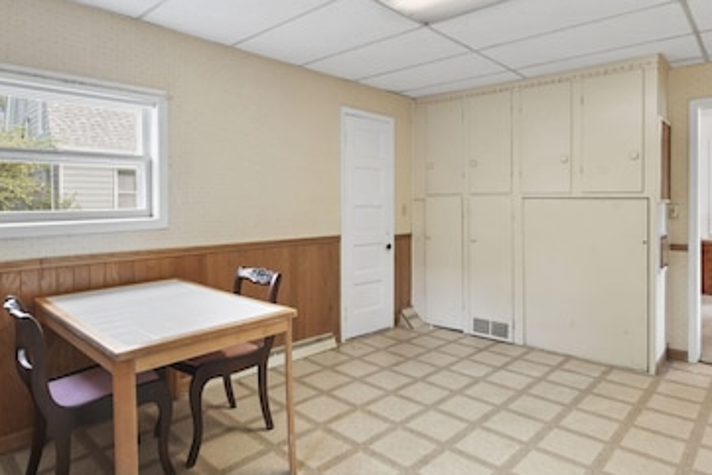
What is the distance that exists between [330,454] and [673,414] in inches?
85.0

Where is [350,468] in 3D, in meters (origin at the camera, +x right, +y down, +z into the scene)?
(-0.02, 1.13, 2.40)

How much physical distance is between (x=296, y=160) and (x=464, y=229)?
1878 mm

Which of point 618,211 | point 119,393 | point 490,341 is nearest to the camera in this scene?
point 119,393

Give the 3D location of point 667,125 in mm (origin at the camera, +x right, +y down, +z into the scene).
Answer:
(2639, -963, 3700)

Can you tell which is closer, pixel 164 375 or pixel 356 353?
pixel 164 375

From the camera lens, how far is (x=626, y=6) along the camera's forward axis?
2475 millimetres

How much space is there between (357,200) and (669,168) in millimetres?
2743

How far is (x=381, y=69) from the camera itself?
3.86m

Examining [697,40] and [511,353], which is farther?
[511,353]

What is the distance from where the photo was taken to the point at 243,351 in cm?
260

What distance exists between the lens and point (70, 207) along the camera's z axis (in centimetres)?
282

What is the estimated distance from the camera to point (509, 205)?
4.29 meters

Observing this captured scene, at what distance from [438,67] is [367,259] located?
1948mm

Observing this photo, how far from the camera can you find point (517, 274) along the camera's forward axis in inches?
168

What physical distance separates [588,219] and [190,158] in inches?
127

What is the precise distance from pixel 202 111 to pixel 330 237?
1.58m

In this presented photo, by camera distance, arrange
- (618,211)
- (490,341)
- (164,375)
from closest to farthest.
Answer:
(164,375), (618,211), (490,341)

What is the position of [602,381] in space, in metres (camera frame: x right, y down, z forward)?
(1.84, 1.05, 3.45)

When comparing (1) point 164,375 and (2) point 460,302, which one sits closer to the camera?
(1) point 164,375

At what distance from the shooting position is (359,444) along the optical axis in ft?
8.59

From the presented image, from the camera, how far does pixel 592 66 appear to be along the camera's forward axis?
3617 mm

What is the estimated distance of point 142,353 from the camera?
1817mm
